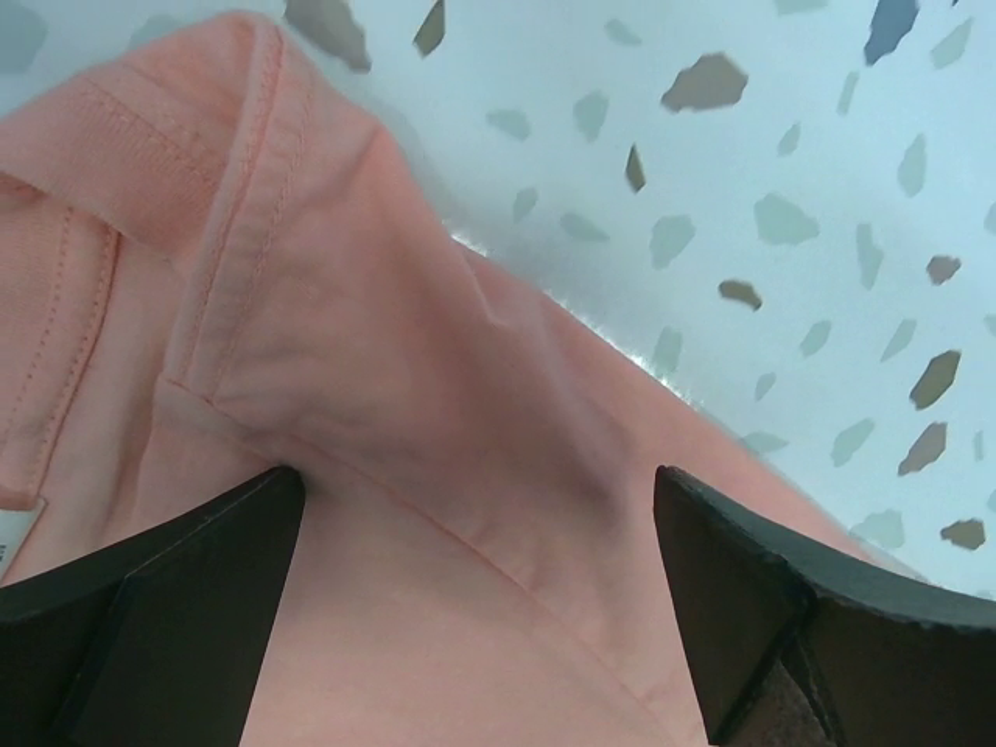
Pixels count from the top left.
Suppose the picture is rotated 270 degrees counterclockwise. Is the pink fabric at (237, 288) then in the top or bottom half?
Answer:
top
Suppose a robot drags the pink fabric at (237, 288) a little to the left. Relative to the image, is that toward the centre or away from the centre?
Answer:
away from the centre
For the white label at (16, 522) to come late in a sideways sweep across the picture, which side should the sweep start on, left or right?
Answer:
right
